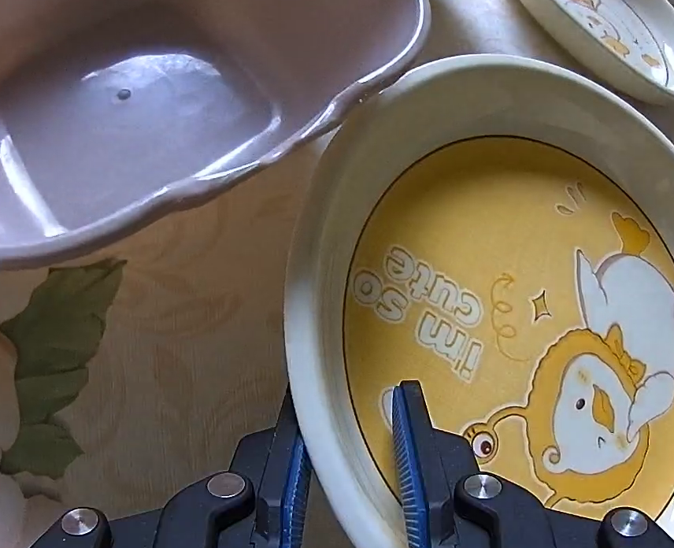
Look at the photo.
Prompt: Which would the camera see as farther away: point (369, 457) or point (545, 298)? Format: JSON
Response: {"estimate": "point (545, 298)"}

Prompt: Point (545, 298) from point (460, 77), distance? Report lengths in centimetres. Format: JSON
Response: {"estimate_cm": 6.9}

Prompt: I need to know which of point (661, 349) and point (360, 209) is farther from the camera. Format: JSON
Response: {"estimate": "point (661, 349)"}

Prompt: How far does the camera sit from point (153, 447)? Report lengths in centimetres. Format: JSON
Response: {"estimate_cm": 10.9}

Prompt: How far off is point (460, 77) from whoever took this picture? Report lengths in centimetres. Format: JSON
Response: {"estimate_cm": 12.9}

